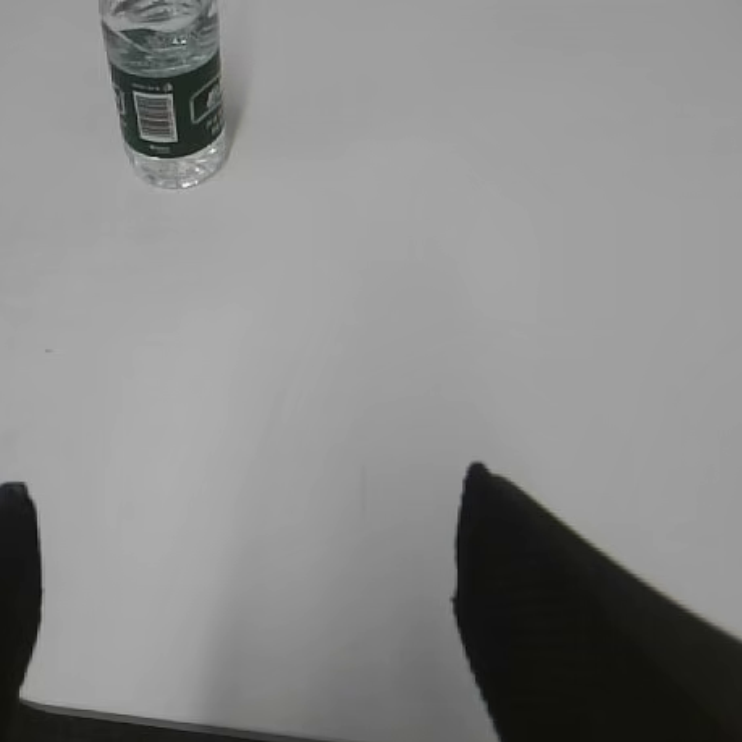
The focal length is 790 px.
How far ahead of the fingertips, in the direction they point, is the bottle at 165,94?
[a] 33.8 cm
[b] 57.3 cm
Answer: [a] 33.8 cm
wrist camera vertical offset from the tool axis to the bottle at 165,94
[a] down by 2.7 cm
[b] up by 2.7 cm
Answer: [b] up by 2.7 cm
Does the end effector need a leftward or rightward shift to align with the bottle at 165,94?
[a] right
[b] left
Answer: [b] left
